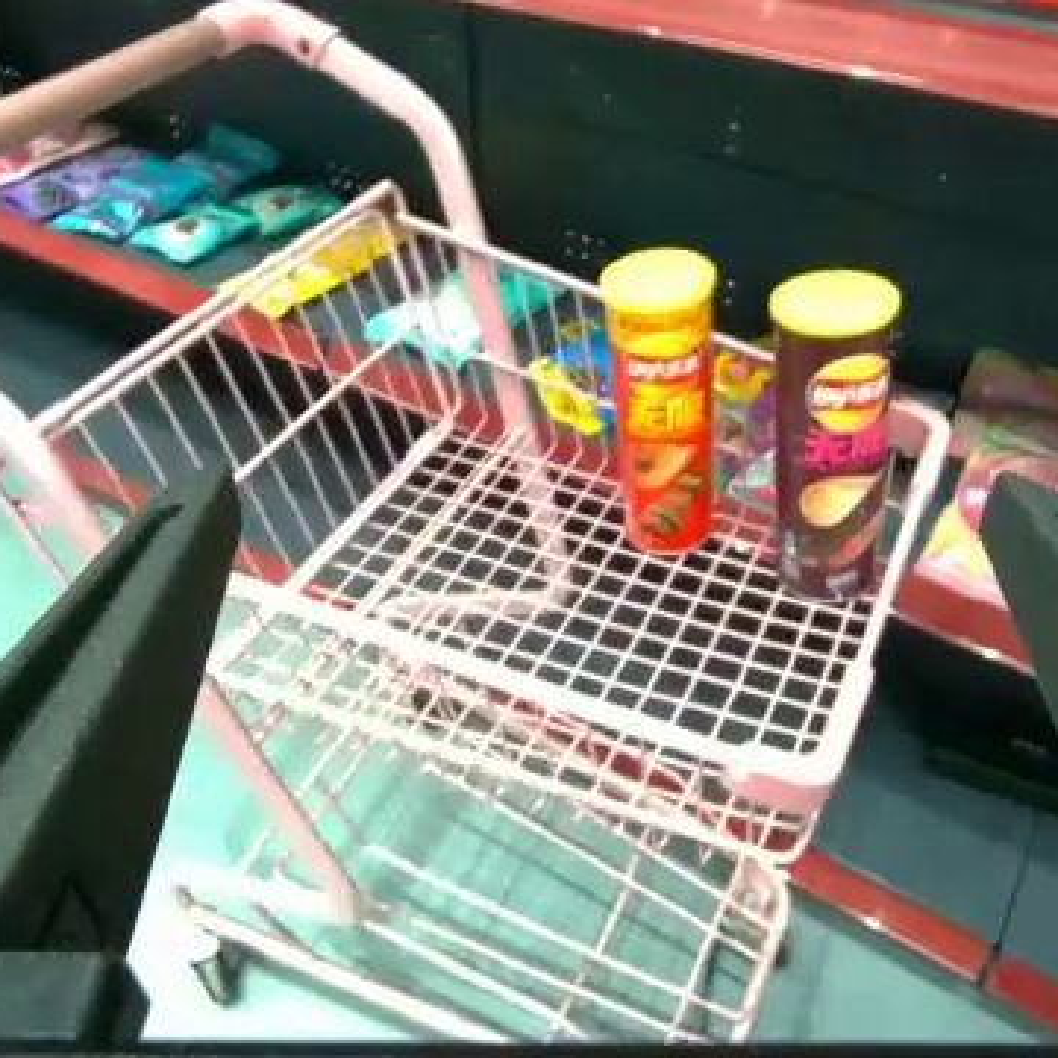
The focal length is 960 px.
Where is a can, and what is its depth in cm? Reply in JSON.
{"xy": [830, 307], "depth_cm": 52.4}
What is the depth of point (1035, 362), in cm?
93.6
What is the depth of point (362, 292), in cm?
113.4
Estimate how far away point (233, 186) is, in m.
1.305
